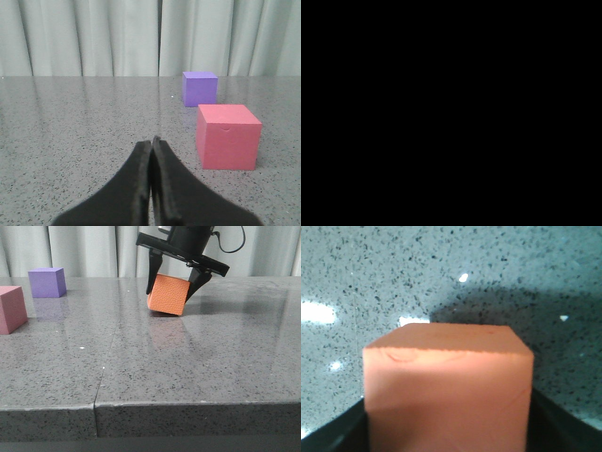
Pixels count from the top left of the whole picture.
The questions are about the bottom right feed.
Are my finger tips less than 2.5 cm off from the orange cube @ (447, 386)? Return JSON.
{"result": false}
